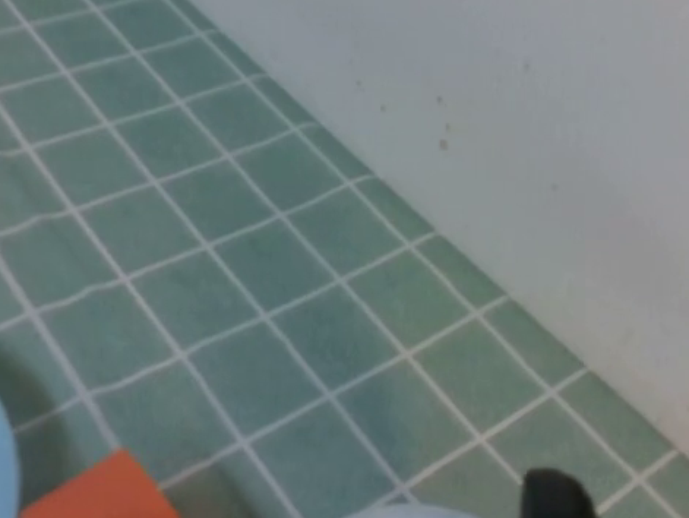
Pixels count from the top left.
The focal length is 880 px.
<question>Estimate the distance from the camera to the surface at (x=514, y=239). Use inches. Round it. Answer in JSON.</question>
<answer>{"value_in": 18}</answer>
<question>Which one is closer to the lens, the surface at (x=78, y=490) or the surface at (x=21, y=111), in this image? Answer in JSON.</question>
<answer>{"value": "surface at (x=78, y=490)"}</answer>
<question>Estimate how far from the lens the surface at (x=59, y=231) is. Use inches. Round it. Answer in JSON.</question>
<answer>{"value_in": 19}</answer>
